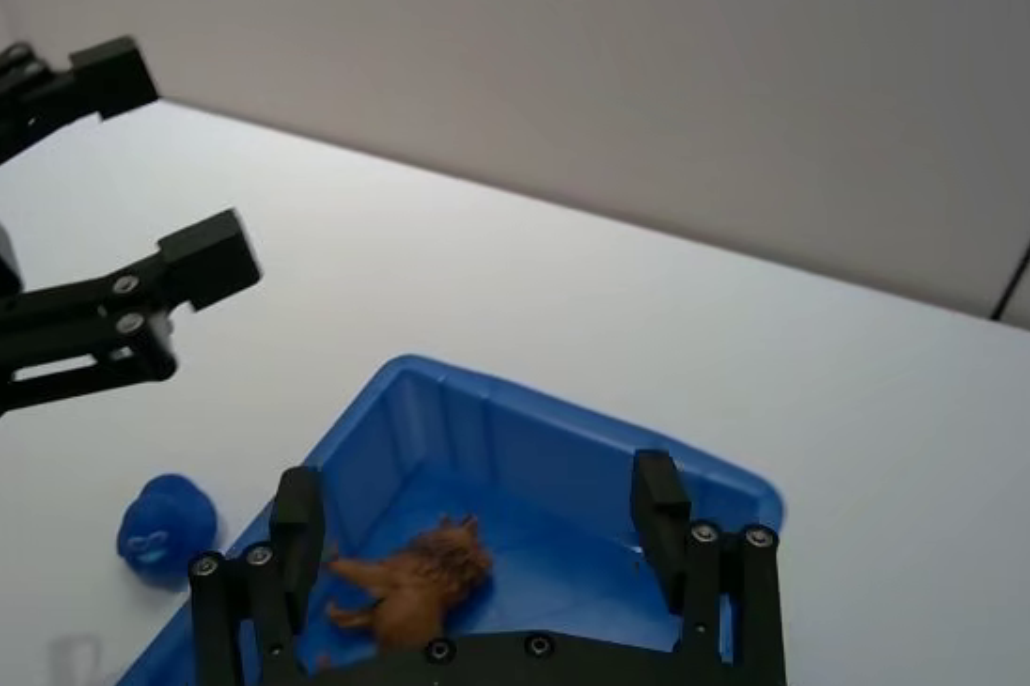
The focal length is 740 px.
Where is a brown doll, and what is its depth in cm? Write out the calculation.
Position in the image: (410, 576)
Edges: (331, 620), (490, 561)
Size in pixels = √((490 − 331)² + (620 − 561)²) = 170 px
Actual size ≈ 7.3 cm
Distance from the camera = focal length × actual size / size in pixels = 740 × 7.3 / 170 = 31.8 cm
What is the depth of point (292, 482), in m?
0.166
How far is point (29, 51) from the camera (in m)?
0.200
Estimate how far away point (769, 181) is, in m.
0.468
